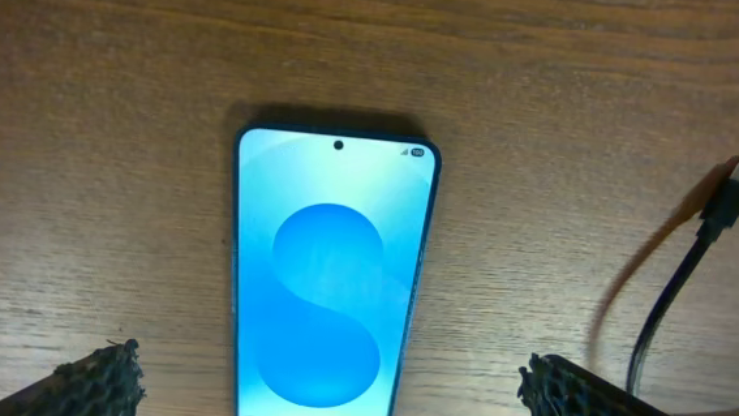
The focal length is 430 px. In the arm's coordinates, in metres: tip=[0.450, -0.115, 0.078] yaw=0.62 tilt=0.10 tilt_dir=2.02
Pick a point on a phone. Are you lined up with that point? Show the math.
Phone: pixel (335, 189)
Spot straight below the gripper: (335, 241)
Gap right in the picture ≈ -0.001 m
Gap up in the picture ≈ 0.021 m
Picture right, in the arm's axes = (cos(yaw), sin(yaw)) = (cos(0.62), sin(0.62)) = (0.814, 0.581)
Picture up, in the arm's axes = (-sin(yaw), cos(yaw)) = (-0.581, 0.814)
Move = gap right × picture right + gap up × picture up = -0.001 × (0.814, 0.581) + 0.021 × (-0.581, 0.814) = (-0.013, 0.017) m
Target = tip + move = (0.450, -0.115) + (-0.013, 0.017) = (0.437, -0.098) m
Distance to move = √((-0.013)² + 0.017²) = 0.021 m
Lined up (within 0.02 m)? 0.021 ≥ 0.02, so no
